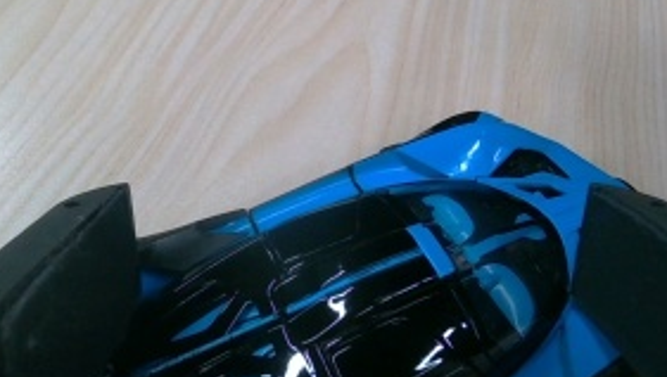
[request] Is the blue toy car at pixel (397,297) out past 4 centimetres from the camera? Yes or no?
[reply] yes
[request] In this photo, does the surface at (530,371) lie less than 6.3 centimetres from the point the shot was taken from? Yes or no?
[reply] no
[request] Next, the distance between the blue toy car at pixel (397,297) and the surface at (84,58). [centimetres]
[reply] About 14.2 centimetres, straight-line.
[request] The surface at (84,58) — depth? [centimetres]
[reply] Depth: 17.1 centimetres.
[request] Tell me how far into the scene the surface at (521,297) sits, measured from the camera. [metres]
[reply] It's about 0.100 metres away.
